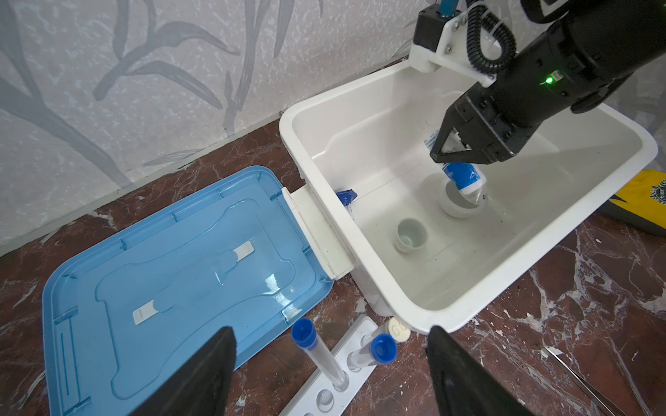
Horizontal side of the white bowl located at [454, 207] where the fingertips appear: left
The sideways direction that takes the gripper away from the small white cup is left.
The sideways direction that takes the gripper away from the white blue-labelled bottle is left.
